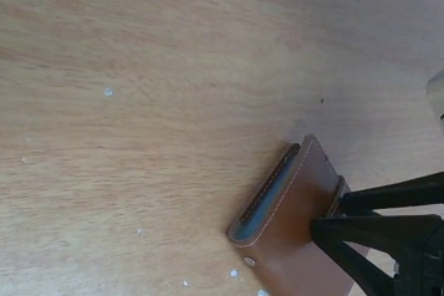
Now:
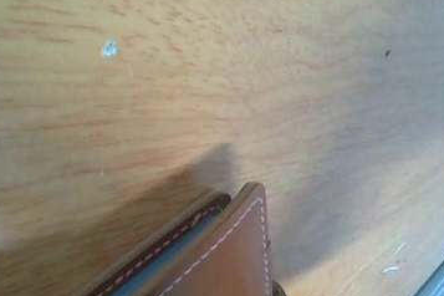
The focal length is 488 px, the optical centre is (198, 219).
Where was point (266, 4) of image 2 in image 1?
[201, 71]
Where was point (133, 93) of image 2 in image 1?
[123, 113]
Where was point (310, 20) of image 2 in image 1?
[238, 79]
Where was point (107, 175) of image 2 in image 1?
[112, 151]
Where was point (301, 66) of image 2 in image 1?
[237, 105]
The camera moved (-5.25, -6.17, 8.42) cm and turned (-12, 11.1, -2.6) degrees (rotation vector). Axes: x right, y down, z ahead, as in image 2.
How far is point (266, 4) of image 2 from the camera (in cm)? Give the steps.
Same point in image 1: (201, 71)
Lens distortion: small
Corrected for the turn = (201, 71) rotated by (12, -11.1, 2.6) degrees = (111, -56)
Shift in x = 111 - 266 = -155 px
Pixels from centre = 111 - 198 = -87 px
Depth = (focal length × move right - pixels from centre × move ahead) / shift = (488 × (-5.25) - (-87) × 8.42) / (-155) = (-2562 - (-732.54)) / (-155) = -1829.46 / (-155) = 11.8 cm
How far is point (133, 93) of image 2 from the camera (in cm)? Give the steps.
Same point in image 1: (123, 113)
Lens distortion: small
Corrected for the turn = (123, 113) rotated by (12, -11.1, 2.6) degrees = (20, -16)
Shift in x = 20 - 133 = -113 px
Pixels from centre = 20 - 198 = -178 px
Depth = (focal length × move right - pixels from centre × move ahead) / shift = (488 × (-5.25) - (-178) × 8.42) / (-113) = (-2562 - (-1498.76)) / (-113) = -1063.24 / (-113) = 9.4 cm
